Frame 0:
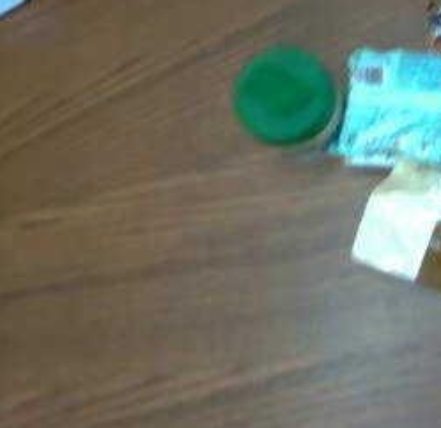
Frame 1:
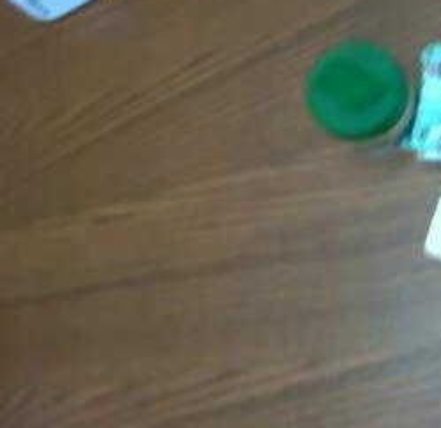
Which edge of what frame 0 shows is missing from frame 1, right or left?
right

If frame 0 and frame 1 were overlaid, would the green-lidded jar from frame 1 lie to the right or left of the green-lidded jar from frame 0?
right

